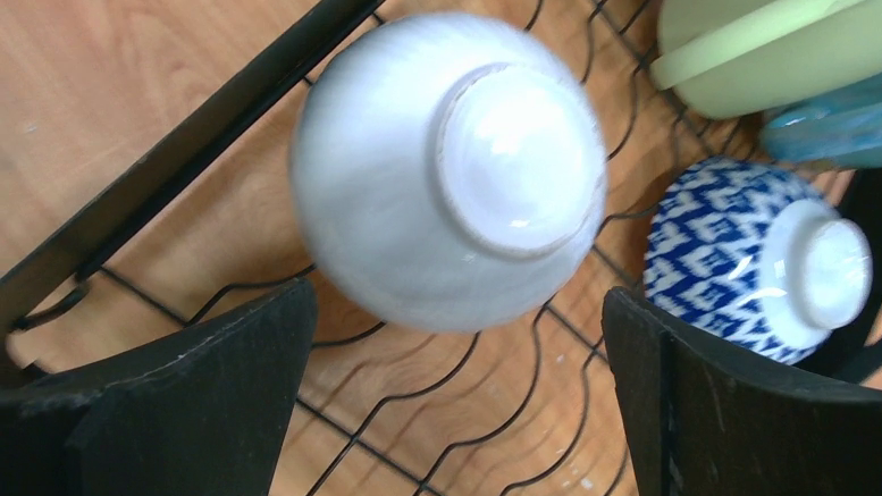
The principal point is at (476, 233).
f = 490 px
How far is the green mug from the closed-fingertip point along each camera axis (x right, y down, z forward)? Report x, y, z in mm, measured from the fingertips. (118, -92, 28)
